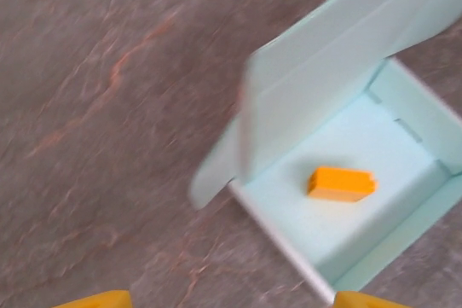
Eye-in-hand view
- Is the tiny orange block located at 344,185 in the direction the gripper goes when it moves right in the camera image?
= yes
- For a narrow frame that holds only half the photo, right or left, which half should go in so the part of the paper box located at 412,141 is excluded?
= left
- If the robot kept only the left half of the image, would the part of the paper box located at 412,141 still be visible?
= no
